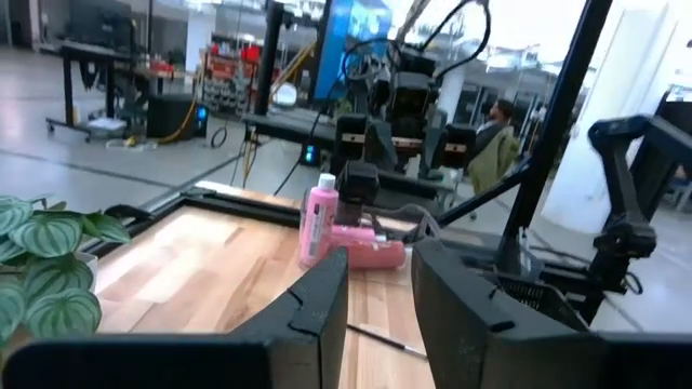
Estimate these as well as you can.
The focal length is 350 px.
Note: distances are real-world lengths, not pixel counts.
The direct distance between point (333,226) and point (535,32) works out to 4.57 m.
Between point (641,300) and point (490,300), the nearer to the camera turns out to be point (490,300).
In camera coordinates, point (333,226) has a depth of 0.68 m.
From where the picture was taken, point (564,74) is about 0.65 m away.
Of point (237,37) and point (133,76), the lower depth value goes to point (133,76).
